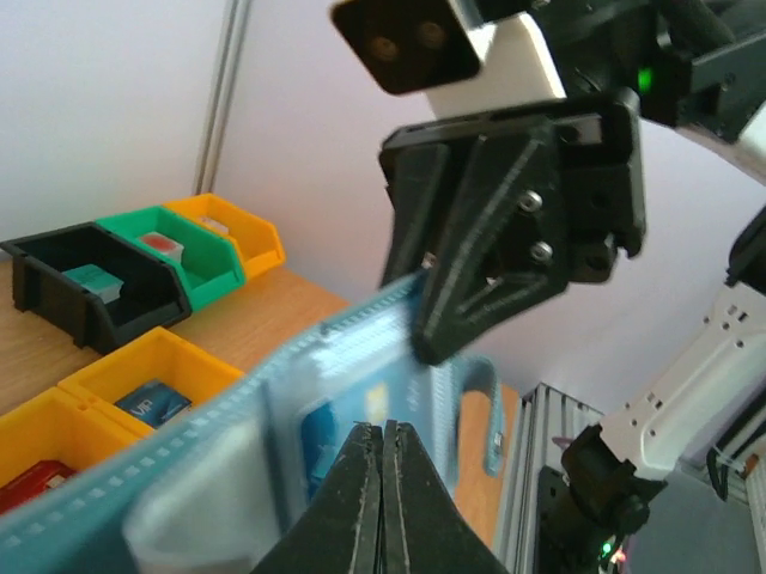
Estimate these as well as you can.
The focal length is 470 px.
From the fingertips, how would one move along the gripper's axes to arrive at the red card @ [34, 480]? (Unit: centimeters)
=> left by 28.5 cm; down by 23.7 cm; forward by 19.4 cm
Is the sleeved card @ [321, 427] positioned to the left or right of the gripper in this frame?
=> left
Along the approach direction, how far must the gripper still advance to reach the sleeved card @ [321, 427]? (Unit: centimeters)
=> roughly 1.4 cm
